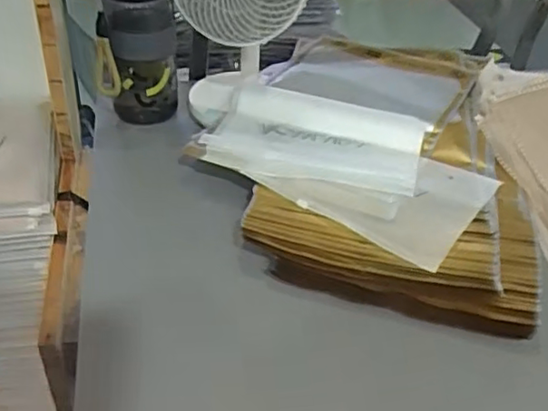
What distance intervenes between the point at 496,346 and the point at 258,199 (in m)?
0.266

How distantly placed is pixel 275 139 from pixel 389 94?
0.179 metres

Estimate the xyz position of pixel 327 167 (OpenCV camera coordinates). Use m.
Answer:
(0.059, -0.041, 0.671)

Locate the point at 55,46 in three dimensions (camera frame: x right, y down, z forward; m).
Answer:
(-0.218, -0.159, 0.627)

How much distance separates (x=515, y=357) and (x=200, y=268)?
12.19 inches

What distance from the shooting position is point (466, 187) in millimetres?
651

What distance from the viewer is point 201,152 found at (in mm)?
676

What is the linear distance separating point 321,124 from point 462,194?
19.0cm

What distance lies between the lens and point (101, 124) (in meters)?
0.784

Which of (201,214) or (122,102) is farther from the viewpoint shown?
(122,102)

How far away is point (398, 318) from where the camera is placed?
0.565m

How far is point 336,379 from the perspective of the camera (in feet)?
1.934

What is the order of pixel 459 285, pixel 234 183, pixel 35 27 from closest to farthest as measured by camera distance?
pixel 459 285 < pixel 35 27 < pixel 234 183

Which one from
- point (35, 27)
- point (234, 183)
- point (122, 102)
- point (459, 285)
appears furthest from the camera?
point (122, 102)

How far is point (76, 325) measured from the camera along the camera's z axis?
1.849ft

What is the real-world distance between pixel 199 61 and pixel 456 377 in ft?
2.542

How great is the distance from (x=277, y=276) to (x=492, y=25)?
61.5 cm

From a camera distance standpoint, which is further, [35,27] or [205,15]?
[205,15]

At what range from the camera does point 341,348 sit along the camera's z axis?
1.906ft

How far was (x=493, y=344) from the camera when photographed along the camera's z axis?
1.800 ft

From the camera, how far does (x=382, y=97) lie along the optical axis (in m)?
0.784

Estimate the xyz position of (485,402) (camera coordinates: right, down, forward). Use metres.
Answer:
(0.192, 0.178, 0.557)

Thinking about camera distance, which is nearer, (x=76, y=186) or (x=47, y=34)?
(x=47, y=34)
